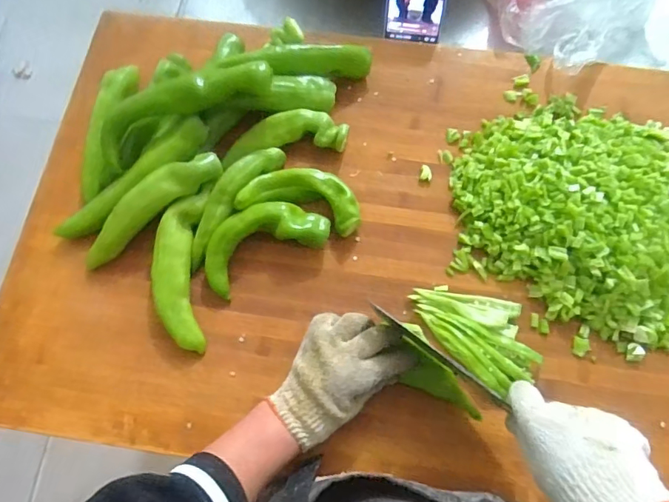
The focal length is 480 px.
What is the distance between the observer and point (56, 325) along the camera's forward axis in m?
0.566

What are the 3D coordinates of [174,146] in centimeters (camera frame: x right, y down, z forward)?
(-18.6, -12.1, 56.8)

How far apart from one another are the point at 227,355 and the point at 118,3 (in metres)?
1.669

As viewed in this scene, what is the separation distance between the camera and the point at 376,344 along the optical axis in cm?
47.6

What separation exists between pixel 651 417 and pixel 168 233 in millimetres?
552

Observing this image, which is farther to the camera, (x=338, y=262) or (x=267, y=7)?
(x=267, y=7)

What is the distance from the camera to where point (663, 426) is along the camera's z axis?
1.621 feet

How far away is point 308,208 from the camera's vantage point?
562 millimetres

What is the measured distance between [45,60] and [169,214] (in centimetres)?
153.7

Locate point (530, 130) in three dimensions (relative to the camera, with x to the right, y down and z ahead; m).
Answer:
(0.233, -0.143, 0.573)

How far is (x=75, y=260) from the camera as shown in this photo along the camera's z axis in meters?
0.586

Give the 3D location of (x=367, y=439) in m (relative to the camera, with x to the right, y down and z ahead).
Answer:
(0.034, 0.196, 0.503)

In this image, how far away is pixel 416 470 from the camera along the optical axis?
499 mm

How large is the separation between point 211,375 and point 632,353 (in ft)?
1.502

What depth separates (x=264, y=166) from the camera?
570mm

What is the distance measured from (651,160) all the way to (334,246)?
14.84 inches

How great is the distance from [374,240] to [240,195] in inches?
6.34

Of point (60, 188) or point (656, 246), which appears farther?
point (60, 188)

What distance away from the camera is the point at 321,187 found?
1.821 feet

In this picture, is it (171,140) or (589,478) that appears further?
(171,140)

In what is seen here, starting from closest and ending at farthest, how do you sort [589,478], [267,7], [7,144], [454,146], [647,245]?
[589,478] → [647,245] → [454,146] → [267,7] → [7,144]

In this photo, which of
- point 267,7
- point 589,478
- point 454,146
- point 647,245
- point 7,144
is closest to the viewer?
point 589,478

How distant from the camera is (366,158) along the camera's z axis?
1.974ft
